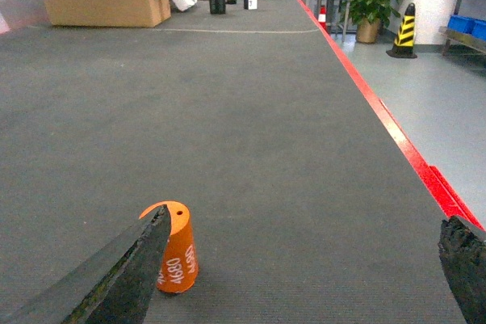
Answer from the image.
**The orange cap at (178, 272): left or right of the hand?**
left

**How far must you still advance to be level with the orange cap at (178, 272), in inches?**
4.6

